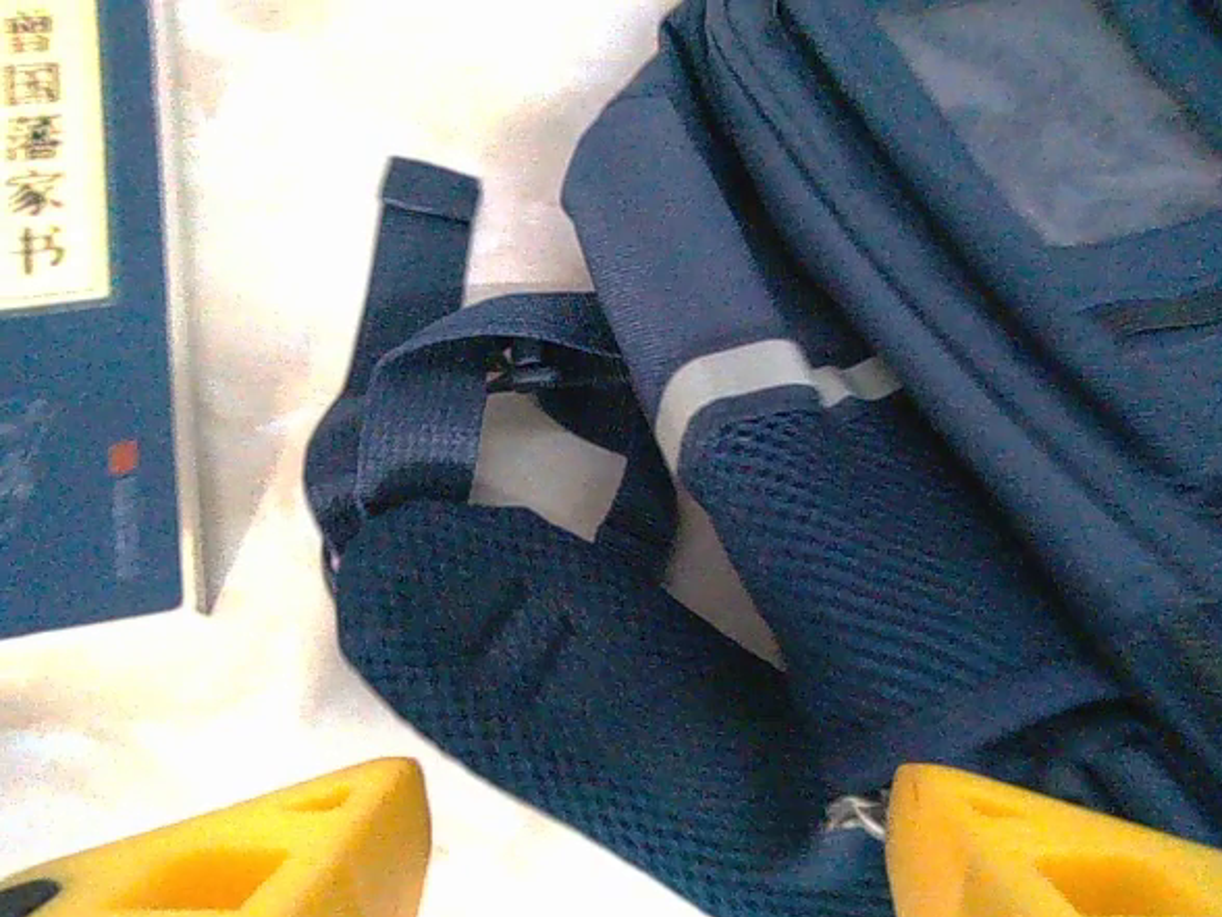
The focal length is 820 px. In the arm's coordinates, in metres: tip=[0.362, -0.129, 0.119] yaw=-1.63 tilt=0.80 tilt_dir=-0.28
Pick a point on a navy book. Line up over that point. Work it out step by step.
Navy book: at (73, 312)
Spot straight below the gripper: (586, 793)
Gap right in the image ≈ -0.118 m
Gap up in the image ≈ 0.103 m
Image right, in the arm's axes = (cos(yaw), sin(yaw)) = (cos(-1.63), sin(-1.63)) = (-0.059, -0.998)
Image up, in the arm's axes = (-sin(yaw), cos(yaw)) = (0.998, -0.059)
Move = gap right × image right + gap up × image up = -0.118 × (-0.059, -0.998) + 0.103 × (0.998, -0.059) = (0.110, 0.112) m
New position = tip + move = (0.362, -0.129) + (0.110, 0.112) = (0.472, -0.017) m
Distance to move = √(0.110² + 0.112²) = 0.157 m
Lined up to begin with (within 0.02 m)? 0.157 ≥ 0.02, so no
